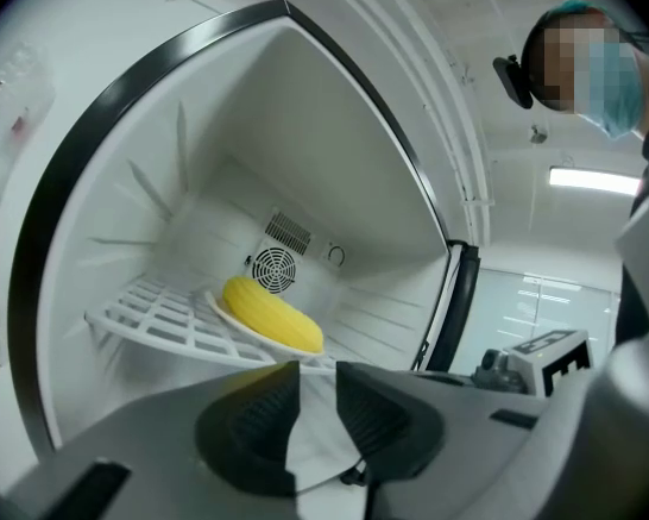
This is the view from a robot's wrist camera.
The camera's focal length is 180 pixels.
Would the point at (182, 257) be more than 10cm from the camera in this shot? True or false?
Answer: true
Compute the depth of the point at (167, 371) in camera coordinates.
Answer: 19.6cm
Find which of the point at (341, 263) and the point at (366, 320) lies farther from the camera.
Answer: the point at (341, 263)
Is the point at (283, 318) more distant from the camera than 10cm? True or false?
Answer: true
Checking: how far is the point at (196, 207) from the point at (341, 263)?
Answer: 30.8cm
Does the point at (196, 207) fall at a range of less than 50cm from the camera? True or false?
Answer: true
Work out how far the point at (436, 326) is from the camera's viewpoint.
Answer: 25.7cm
